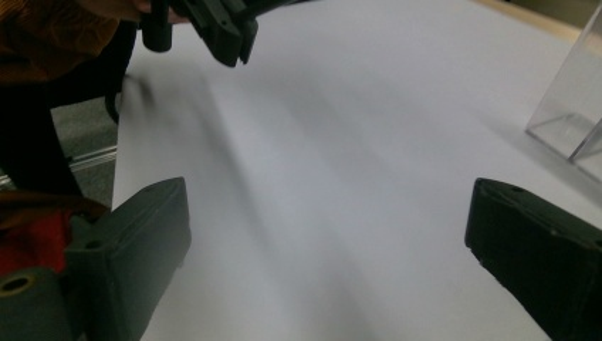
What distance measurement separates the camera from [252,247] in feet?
0.634

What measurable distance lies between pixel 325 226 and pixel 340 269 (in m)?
0.031

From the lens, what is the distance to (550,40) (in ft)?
1.190

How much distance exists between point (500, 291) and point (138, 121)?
0.316 meters

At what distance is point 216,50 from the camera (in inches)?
6.62

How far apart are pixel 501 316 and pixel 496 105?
0.648 ft

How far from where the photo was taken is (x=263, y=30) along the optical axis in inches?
16.99

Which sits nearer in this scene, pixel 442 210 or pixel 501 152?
pixel 442 210

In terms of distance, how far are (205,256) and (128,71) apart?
0.954ft

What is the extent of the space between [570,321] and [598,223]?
0.183 metres

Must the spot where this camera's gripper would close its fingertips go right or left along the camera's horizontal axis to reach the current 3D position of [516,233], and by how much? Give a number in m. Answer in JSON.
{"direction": "right", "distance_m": 0.044}

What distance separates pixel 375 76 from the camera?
32.8 cm

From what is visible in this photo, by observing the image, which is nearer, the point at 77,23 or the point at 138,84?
the point at 77,23

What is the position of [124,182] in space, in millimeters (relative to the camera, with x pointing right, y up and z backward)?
(-137, -10, -239)

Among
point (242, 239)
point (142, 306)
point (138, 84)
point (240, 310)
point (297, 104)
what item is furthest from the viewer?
point (138, 84)

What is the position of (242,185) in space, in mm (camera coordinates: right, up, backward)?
(-43, -12, -231)

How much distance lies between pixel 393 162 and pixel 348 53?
187 millimetres

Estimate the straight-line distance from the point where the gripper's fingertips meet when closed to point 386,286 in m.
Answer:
0.092

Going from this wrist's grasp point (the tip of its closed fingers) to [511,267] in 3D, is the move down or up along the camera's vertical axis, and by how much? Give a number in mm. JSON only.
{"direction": "down", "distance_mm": 18}

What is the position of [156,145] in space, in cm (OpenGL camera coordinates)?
(-12.6, 2.1, -27.0)

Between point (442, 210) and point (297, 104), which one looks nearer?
point (442, 210)

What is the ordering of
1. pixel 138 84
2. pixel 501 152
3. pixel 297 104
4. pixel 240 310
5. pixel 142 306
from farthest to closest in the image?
1. pixel 138 84
2. pixel 297 104
3. pixel 501 152
4. pixel 240 310
5. pixel 142 306

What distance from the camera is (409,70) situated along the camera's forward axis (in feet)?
1.094

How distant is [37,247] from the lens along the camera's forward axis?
10.99 inches

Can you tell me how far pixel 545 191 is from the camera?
211 millimetres

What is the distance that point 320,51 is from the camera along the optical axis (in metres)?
0.375

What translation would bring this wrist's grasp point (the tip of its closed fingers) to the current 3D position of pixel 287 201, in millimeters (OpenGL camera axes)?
(-18, -16, -105)
